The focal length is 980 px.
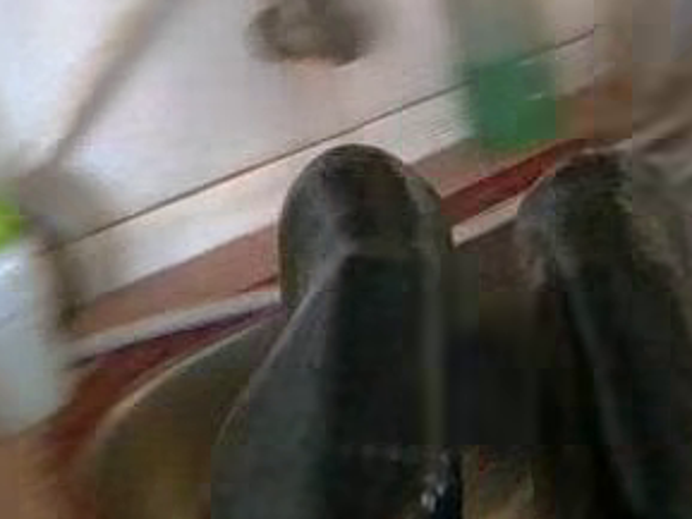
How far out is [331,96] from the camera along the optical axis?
0.579 meters

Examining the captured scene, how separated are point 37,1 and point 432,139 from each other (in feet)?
0.842

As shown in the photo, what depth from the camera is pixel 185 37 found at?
525 millimetres

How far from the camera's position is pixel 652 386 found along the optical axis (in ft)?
0.214

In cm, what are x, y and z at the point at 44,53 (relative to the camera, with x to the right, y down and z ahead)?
(-15.3, -10.5, 49.2)

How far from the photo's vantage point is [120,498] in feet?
1.372

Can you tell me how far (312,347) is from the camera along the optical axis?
6.9 centimetres

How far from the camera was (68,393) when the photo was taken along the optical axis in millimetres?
449

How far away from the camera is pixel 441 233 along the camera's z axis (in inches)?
3.61

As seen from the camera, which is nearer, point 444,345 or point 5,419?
point 444,345

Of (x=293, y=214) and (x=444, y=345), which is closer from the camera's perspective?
(x=444, y=345)

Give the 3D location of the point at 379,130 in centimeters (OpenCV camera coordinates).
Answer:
(2.2, -8.1, 60.1)

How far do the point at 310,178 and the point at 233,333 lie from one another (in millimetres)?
382

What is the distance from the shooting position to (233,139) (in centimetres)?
55.4

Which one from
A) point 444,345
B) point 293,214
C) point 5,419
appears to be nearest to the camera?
point 444,345

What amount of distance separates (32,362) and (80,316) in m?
0.089

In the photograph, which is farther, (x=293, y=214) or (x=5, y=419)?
(x=5, y=419)

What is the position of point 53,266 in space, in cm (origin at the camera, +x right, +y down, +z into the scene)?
(-14.9, 0.3, 50.7)

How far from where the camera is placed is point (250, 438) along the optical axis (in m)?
0.067

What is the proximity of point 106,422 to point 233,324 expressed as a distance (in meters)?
0.081

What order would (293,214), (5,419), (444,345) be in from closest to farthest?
(444,345)
(293,214)
(5,419)

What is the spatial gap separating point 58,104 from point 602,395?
18.64 inches

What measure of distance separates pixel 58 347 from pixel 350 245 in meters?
0.390
